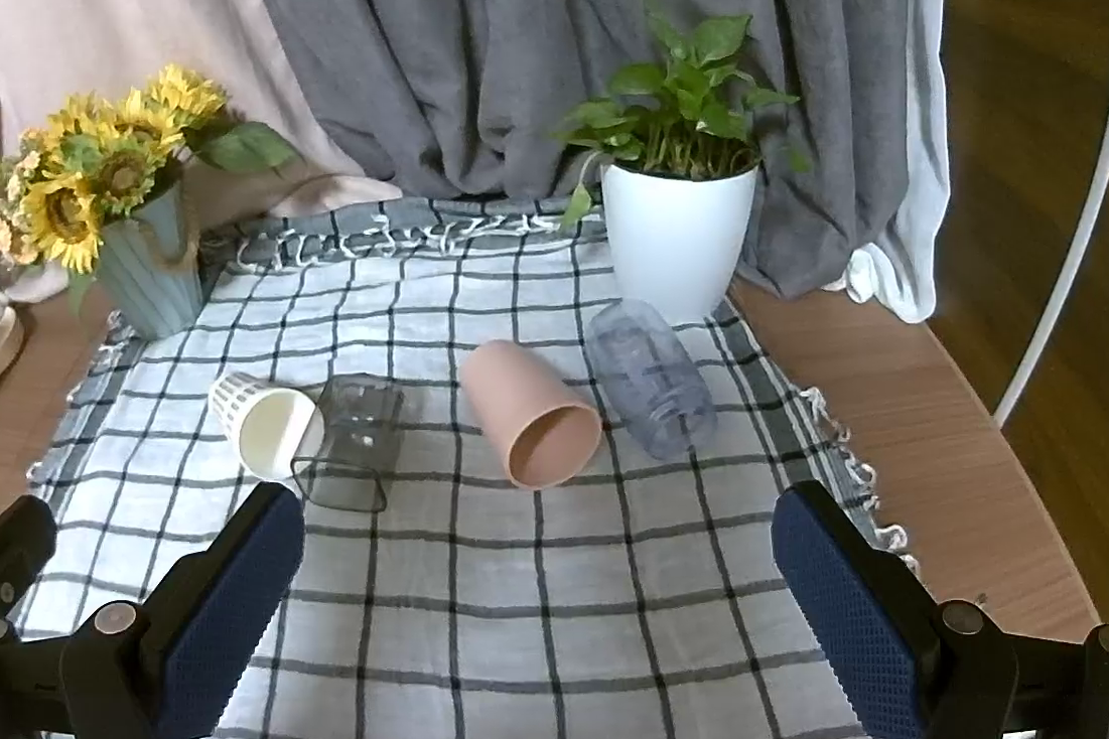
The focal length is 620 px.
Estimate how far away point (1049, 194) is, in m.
0.34
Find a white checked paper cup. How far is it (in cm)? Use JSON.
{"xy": [267, 421], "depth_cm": 41.9}
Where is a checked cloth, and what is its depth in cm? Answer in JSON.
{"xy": [486, 671], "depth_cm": 31.5}
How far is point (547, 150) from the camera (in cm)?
63.7
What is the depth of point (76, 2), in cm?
49.7
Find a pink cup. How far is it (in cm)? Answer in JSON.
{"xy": [508, 389], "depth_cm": 42.4}
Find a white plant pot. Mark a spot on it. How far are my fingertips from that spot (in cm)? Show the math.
Where the fingertips would meet: pixel (537, 476), depth ≈ 12.9 cm
White plant pot: pixel (676, 235), depth ≈ 50.0 cm
Forward = object depth - fingertip depth = 50.0 - 12.9 = 37.1 cm
Right of the fingertips ≈ 11.8 cm
Down from the fingertips ≈ -9.6 cm
Straight-line distance = √(forward² + right² + down²) = √(37.1² + 11.8² + (-9.6)²) = 40.1 cm
